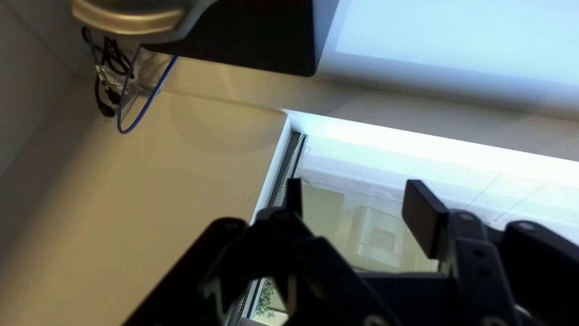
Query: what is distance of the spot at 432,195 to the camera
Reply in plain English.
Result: Approximately 14.5 centimeters.
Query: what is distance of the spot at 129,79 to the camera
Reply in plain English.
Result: Approximately 86.0 centimeters.
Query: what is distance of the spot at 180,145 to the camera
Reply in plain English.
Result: Approximately 83.4 centimeters.
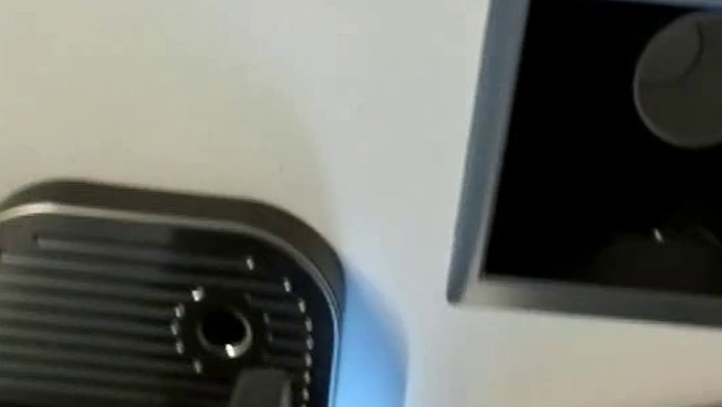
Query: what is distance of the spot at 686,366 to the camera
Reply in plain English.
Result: Approximately 54.3 centimeters.
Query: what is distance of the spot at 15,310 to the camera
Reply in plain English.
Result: Approximately 50.3 centimeters.
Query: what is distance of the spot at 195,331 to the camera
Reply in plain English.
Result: Approximately 50.3 centimeters.
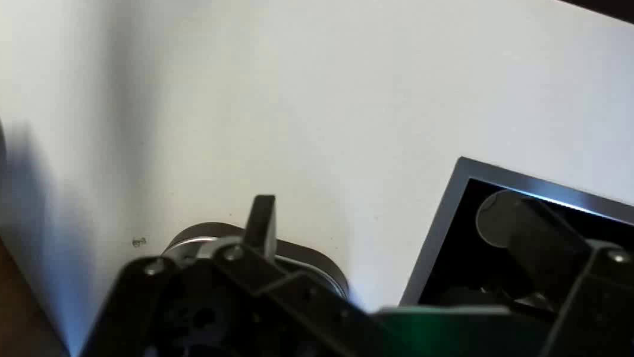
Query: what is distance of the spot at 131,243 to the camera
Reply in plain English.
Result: Approximately 45.5 centimeters.
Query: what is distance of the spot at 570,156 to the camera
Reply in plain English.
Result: Approximately 41.8 centimeters.
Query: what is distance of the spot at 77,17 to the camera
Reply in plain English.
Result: Approximately 38.5 centimeters.
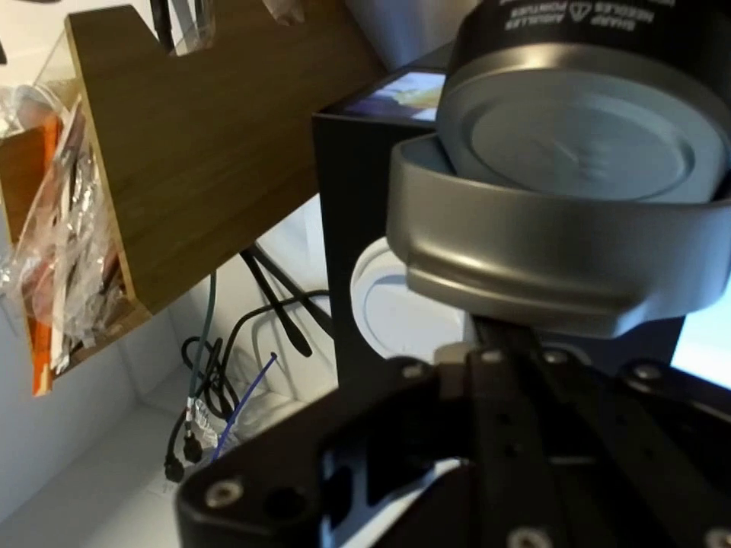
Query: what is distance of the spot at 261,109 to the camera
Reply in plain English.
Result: Approximately 44.7 centimeters.
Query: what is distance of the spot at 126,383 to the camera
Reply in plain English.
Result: Approximately 101.6 centimeters.
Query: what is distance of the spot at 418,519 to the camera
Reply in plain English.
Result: Approximately 8.3 centimeters.
